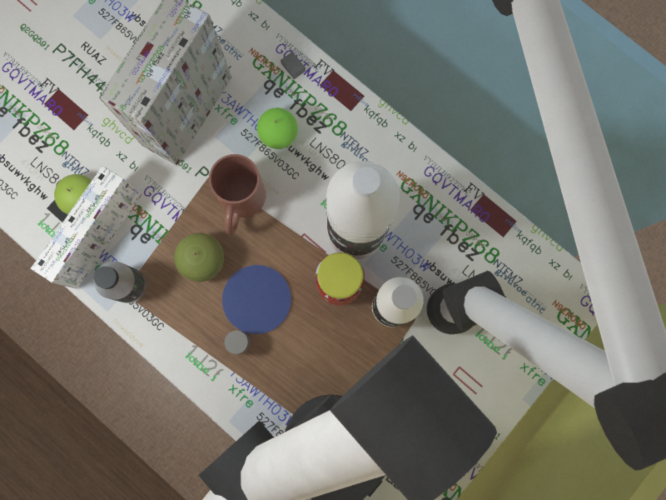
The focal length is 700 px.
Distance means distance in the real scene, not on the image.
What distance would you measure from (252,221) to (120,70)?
0.297 metres

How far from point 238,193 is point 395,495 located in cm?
50.2

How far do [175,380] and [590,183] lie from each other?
0.696 metres

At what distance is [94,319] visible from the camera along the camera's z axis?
169.8cm

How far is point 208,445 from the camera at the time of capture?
65.16 inches

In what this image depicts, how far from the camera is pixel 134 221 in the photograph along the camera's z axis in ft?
3.522

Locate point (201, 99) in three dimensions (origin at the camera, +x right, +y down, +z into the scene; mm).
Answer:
(-193, -221, 1037)

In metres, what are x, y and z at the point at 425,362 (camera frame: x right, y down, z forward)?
(0.083, 0.100, 0.626)

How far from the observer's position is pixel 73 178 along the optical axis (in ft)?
3.375

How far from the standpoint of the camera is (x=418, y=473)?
1.969ft

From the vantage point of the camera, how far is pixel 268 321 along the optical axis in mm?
1046

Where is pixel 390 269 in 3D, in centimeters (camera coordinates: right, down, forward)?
(8.8, 3.0, 106.4)

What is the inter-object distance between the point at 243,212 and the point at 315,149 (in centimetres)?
15.5

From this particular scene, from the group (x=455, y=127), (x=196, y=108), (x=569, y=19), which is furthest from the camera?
(x=455, y=127)

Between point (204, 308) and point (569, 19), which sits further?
point (204, 308)

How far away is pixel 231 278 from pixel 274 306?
7.6 centimetres

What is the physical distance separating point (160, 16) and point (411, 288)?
47.3 centimetres

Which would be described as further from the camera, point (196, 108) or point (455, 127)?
point (455, 127)

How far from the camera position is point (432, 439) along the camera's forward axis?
59.7 centimetres

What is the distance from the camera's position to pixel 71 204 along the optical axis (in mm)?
1023

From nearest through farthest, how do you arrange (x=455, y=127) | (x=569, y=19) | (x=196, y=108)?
1. (x=569, y=19)
2. (x=196, y=108)
3. (x=455, y=127)

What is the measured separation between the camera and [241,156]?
0.984m
